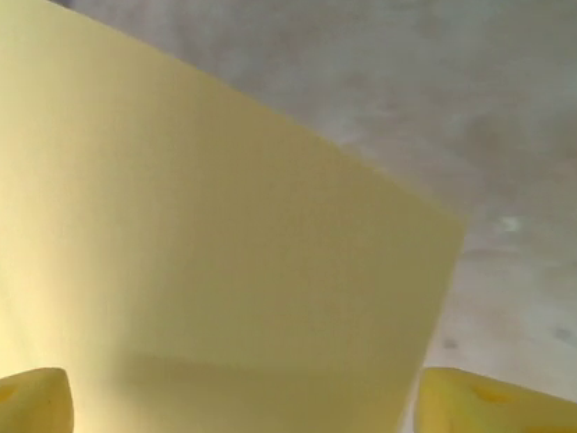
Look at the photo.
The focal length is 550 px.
depth from camera for pixel (199, 46)
(in cm) Leave out the unit.
44.4
Could you check which is nearer to the camera, pixel (477, 404) or pixel (464, 107)?
pixel (477, 404)
Can you tell how far pixel (498, 254) is from the camera? (in cm) Leave out the unit.
25.0
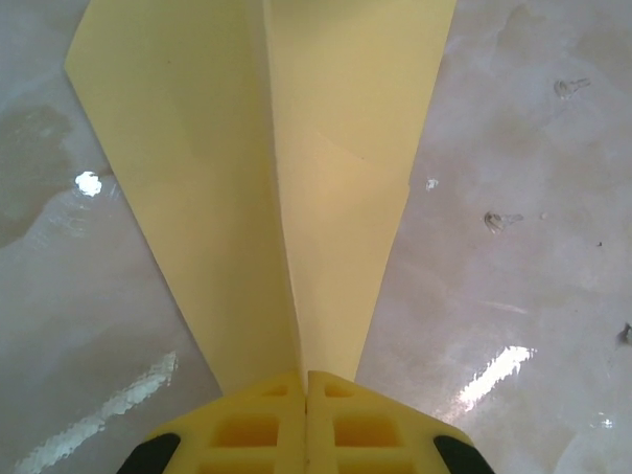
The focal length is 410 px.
depth from camera for pixel (554, 187)
(in cm) Leave out the unit.
12.6
Can you tell how far pixel (441, 288) is from the camera? (in cm) Leave out the unit.
11.3
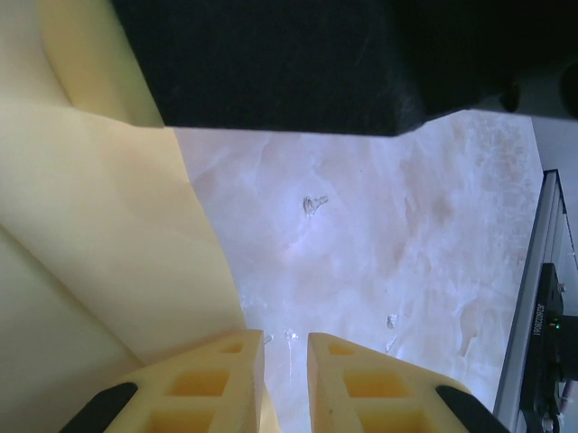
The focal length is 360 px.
depth from camera for pixel (392, 174)
(in cm) Leave out the unit.
17.1
Can you tell how far pixel (86, 290) is from the camera? (in cm) Leave out the unit.
7.3
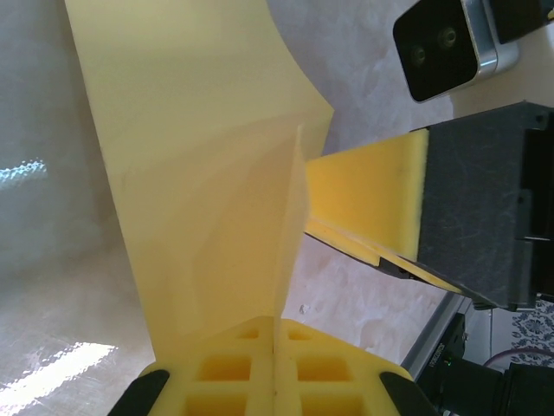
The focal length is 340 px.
depth from camera for pixel (351, 359)
(in cm) Leave out the unit.
6.9
Can you tell how far pixel (257, 121) is from the camera? (in cm) Leave out the unit.
16.8
